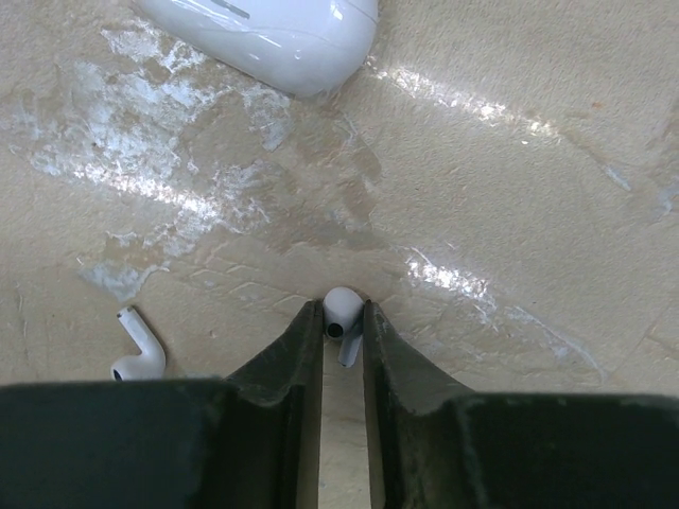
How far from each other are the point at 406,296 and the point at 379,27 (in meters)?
0.087

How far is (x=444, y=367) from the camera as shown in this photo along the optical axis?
0.521ft

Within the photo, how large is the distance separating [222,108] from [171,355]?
0.093m

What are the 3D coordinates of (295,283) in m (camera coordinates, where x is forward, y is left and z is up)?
(0.148, 0.019, -0.008)

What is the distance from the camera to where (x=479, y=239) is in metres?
0.143

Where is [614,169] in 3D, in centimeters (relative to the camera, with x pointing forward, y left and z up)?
(13.5, -8.7, 3.0)

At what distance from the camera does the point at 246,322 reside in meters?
0.153

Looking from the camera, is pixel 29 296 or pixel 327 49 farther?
pixel 29 296

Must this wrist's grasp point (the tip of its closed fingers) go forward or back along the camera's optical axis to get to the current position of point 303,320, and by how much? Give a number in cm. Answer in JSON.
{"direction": "back", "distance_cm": 2.9}

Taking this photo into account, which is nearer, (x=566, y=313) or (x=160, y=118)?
(x=160, y=118)

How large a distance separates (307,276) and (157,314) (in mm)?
58

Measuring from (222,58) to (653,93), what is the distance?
129 millimetres

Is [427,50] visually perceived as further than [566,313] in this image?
No

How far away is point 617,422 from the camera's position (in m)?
0.032

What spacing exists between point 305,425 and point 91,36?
0.129m

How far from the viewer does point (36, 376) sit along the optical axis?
162mm

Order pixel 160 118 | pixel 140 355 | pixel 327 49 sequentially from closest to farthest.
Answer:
pixel 327 49
pixel 160 118
pixel 140 355

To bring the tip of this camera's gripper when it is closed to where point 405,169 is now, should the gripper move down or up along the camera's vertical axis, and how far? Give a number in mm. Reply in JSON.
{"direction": "up", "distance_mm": 48}

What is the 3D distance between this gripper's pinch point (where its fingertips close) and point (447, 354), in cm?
4.3

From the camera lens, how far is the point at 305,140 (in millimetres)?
133

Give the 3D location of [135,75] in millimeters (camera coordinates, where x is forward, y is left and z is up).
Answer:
(127, 65, 57)

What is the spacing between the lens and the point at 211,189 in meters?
0.138

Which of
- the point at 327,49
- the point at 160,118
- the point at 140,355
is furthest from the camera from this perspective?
the point at 140,355

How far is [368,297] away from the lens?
5.90 inches

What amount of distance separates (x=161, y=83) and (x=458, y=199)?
101 millimetres

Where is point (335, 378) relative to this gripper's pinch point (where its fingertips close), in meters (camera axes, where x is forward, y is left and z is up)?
(0.011, 0.003, -0.027)

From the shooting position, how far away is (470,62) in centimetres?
12.5
